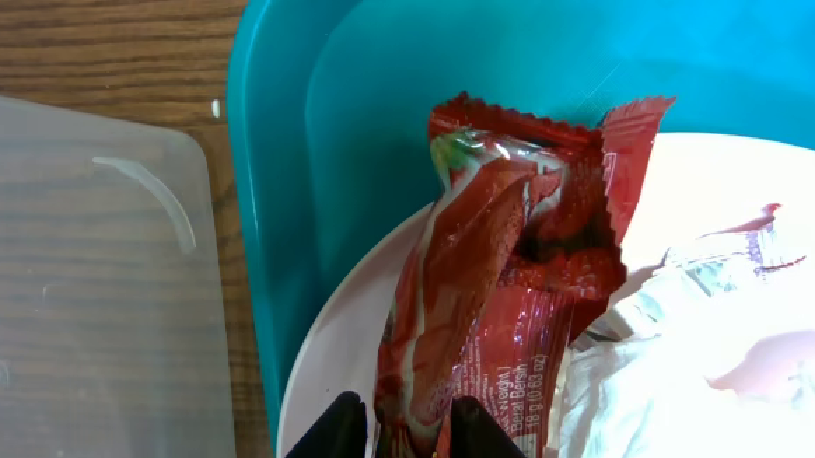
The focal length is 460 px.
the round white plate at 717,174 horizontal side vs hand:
right
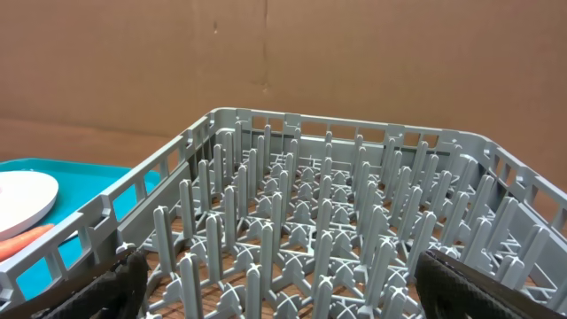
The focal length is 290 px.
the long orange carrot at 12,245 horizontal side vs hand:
left
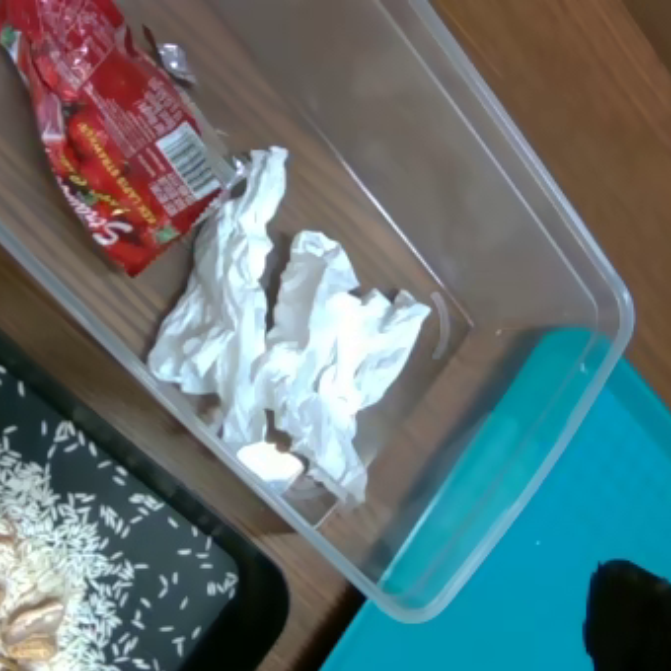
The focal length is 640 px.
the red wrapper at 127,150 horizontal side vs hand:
left
